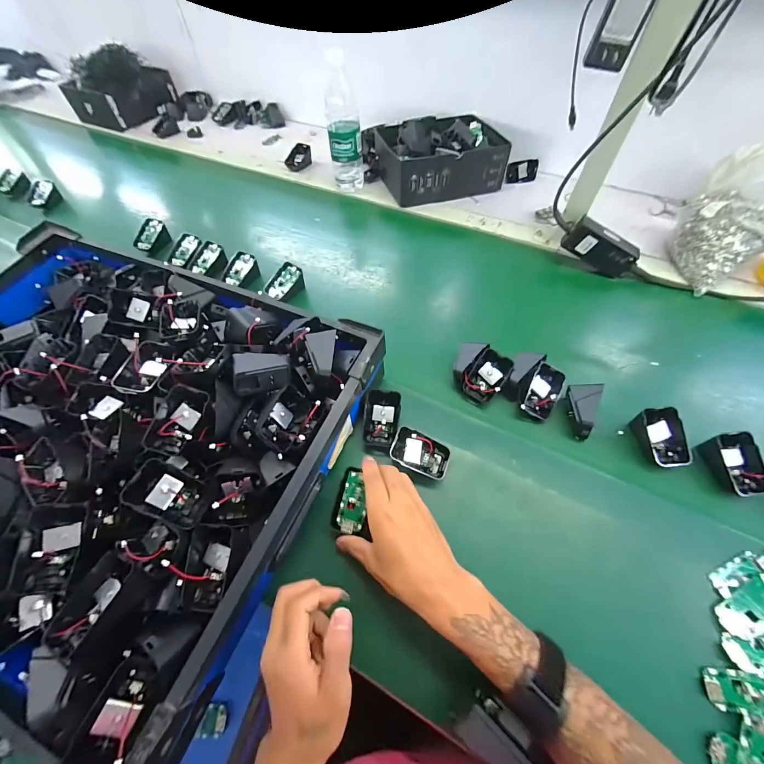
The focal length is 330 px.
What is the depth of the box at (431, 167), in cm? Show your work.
Edges: (377, 170), (511, 144)
Real span ≈ 29.9 cm
Span in the image = √((511 - 377)² + (170 - 144)²) = 136 px
Depth = focal length × real span / span in the image = 330 × 29.9 / 136 = 72.6 cm
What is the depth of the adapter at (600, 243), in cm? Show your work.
Edges: (569, 230), (631, 268)
Real span ≈ 12.4 cm
Span in the image = √((631 - 569)² + (268 - 230)²) = 73 px
Depth = focal length × real span / span in the image = 330 × 12.4 / 73 = 56.1 cm
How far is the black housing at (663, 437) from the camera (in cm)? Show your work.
Edges: (650, 408), (667, 468)
Real span ≈ 7.6 cm
Span in the image = √((667 - 650)² + (468 - 408)²) = 62 px
Depth = focal length × real span / span in the image = 330 × 7.6 / 62 = 40.5 cm
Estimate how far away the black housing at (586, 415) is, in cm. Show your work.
Edges: (594, 383), (580, 441)
Real span ≈ 7.7 cm
Span in the image = √((594 - 580)² + (441 - 383)²) = 60 px
Depth = focal length × real span / span in the image = 330 × 7.7 / 60 = 42.4 cm
